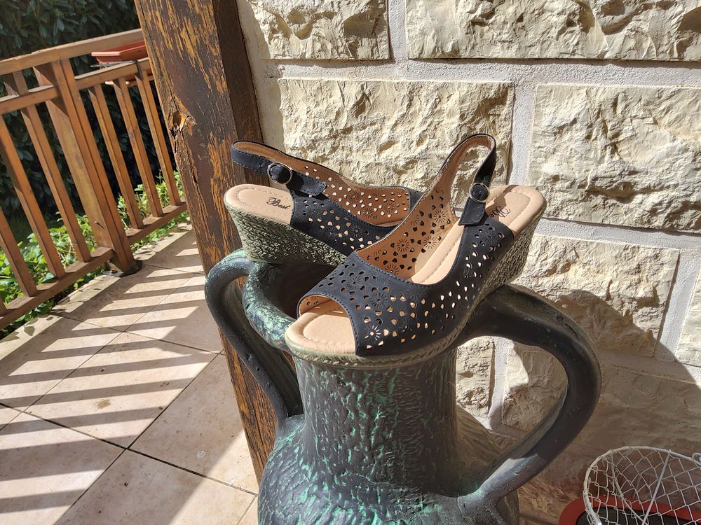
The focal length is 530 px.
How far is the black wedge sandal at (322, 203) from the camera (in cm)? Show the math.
Edge pixels: (230, 149), (414, 205)
Physical size ≈ 16.9 cm
Size in pixels = sqrt((414 - 230)^2 + (205 - 149)^2) = 192 px
Distance from the camera = focal length * physical size / size in pixels = 530 * 16.9 / 192 = 46.7 cm
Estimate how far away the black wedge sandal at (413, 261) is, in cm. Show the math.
Edge pixels: (289, 341), (494, 140)
Physical size ≈ 20.4 cm
Size in pixels = sqrt((494 - 289)^2 + (341 - 140)^2) = 287 px
Distance from the camera = focal length * physical size / size in pixels = 530 * 20.4 / 287 = 37.7 cm
